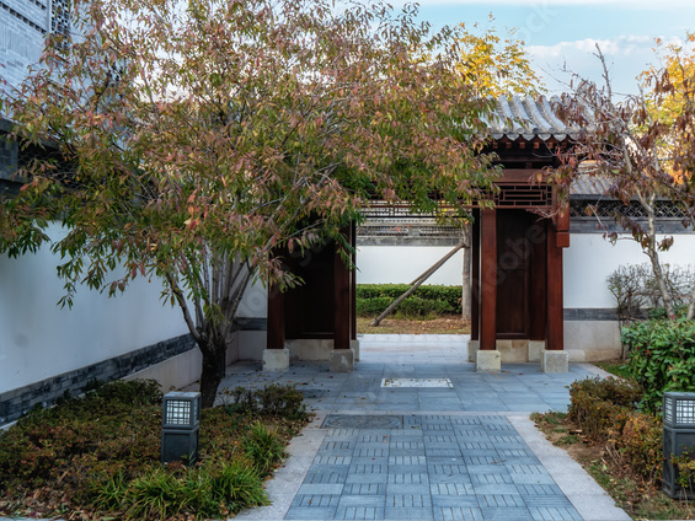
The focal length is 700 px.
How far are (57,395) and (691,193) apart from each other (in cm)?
646

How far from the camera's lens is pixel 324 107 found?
6125mm

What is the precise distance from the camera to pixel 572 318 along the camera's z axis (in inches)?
476

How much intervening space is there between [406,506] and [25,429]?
9.98 ft

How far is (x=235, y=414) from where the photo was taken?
7.47 meters

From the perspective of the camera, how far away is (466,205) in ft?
26.6

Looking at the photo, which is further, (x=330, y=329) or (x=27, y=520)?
(x=330, y=329)

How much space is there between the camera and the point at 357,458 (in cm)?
635

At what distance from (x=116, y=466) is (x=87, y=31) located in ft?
12.6

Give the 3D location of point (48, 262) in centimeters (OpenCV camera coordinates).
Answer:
(-271, 2, 658)

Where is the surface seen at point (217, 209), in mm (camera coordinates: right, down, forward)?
(-948, -374, 5215)

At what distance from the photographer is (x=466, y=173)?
668 centimetres

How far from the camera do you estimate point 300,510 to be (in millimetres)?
5047

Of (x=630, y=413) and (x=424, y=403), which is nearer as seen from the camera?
(x=630, y=413)

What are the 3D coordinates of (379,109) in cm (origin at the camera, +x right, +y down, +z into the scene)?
(29, -131, 606)

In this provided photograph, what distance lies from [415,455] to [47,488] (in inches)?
121

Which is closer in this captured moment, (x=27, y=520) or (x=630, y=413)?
(x=27, y=520)

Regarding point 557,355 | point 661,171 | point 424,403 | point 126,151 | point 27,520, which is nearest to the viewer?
point 27,520

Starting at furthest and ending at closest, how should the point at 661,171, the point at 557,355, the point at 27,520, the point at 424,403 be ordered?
the point at 557,355, the point at 424,403, the point at 661,171, the point at 27,520

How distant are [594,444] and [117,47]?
5627 millimetres

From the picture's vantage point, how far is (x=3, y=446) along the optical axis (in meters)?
5.27

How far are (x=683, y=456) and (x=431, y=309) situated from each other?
1504cm

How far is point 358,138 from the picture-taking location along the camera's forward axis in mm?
6072
